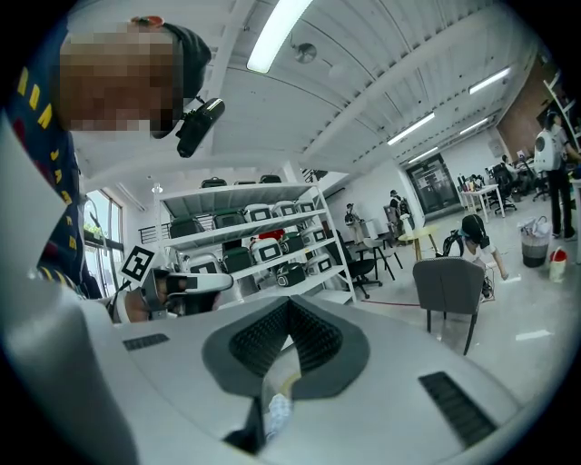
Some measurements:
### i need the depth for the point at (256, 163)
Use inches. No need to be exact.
It's 94 in away.

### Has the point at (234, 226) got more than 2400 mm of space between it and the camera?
No.

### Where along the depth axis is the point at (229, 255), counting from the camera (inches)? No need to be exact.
The depth is 54 in.

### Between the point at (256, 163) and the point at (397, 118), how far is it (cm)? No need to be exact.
roughly 329 cm

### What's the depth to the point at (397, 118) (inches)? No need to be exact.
I'd say 83 in.

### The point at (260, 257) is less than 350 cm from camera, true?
Yes.

